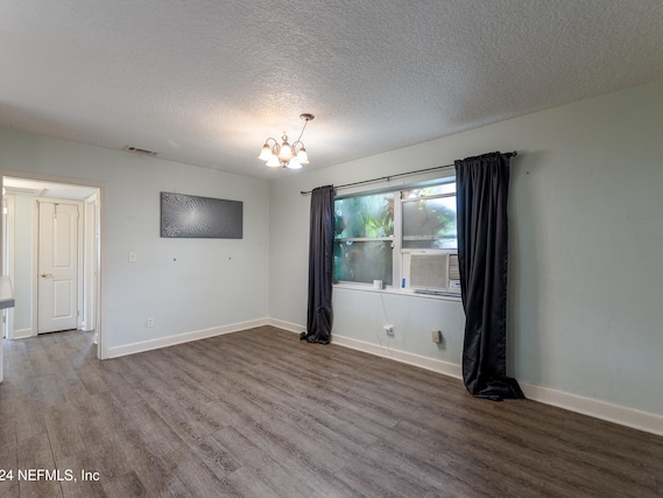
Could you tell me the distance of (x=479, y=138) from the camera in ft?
9.90

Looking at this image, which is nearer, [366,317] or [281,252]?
[366,317]

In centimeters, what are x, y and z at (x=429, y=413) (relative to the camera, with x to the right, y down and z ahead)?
(78, 131, 249)

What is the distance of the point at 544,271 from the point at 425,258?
1149mm

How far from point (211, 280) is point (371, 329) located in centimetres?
245

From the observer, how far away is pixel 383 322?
3813 mm

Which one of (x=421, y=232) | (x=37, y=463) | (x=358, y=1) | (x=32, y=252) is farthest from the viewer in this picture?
(x=32, y=252)

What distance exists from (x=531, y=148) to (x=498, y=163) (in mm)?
294

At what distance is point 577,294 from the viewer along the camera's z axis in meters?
2.48

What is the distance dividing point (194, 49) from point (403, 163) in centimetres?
237

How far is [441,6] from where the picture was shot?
5.03 ft

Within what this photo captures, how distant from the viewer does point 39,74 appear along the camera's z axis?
87.3 inches

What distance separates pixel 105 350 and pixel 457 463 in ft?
12.7

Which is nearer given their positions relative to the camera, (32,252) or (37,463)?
(37,463)

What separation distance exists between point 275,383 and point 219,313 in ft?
6.90

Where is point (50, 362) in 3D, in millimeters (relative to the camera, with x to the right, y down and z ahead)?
(-3159, 1276, 3715)

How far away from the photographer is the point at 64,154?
3553 millimetres

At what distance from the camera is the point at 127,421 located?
95.6 inches

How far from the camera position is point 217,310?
189 inches

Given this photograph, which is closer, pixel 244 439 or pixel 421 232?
pixel 244 439

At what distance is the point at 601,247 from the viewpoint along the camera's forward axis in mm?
2378

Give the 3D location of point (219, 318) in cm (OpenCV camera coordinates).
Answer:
(-166, 105, 482)

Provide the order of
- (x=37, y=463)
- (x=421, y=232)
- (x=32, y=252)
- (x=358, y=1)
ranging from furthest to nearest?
(x=32, y=252)
(x=421, y=232)
(x=37, y=463)
(x=358, y=1)
